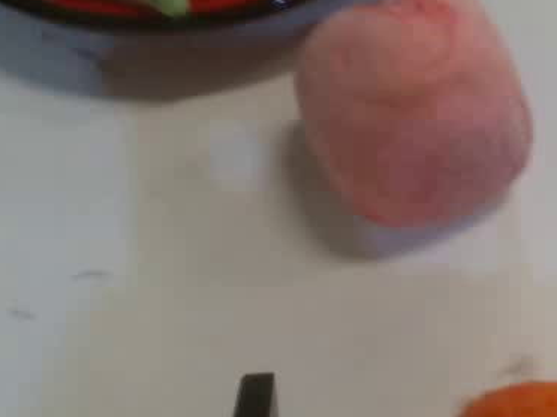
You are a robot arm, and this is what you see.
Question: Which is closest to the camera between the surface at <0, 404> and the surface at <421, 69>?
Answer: Should be the surface at <421, 69>.

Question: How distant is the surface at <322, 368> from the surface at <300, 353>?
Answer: The distance is about 0.9 centimeters.

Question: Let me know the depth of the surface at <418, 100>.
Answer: Close to 24.9 centimeters.

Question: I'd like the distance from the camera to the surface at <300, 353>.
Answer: That's 28.2 centimeters.

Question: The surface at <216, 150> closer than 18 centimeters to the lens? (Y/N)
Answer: N

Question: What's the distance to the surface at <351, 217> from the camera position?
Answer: Roughly 30.0 centimeters.

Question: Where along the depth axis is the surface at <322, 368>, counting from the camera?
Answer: Depth: 27.9 centimeters.

